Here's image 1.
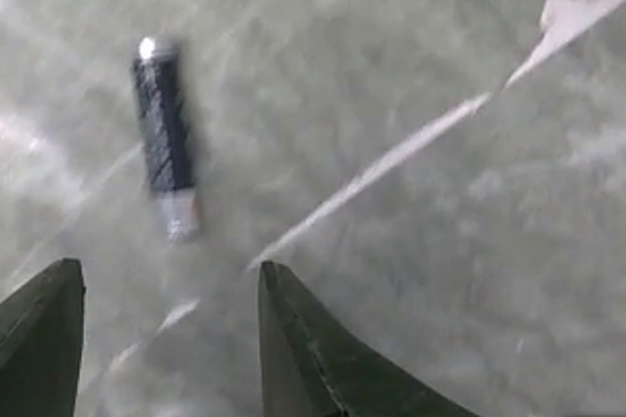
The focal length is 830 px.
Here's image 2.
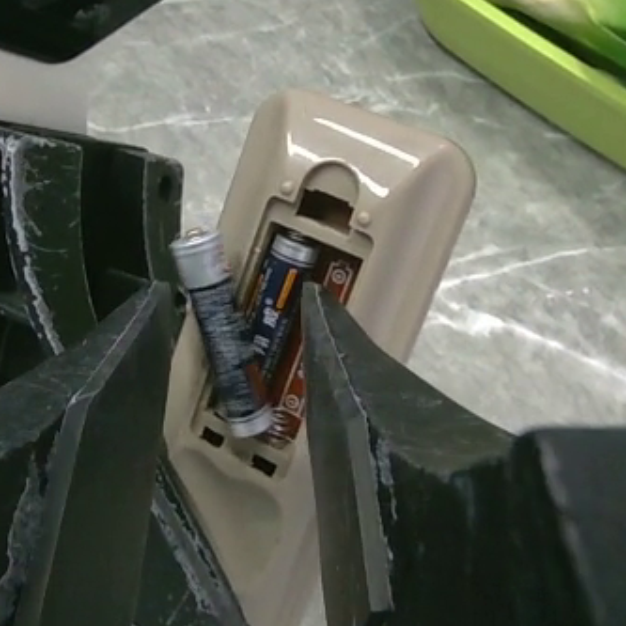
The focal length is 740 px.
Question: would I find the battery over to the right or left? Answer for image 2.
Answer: left

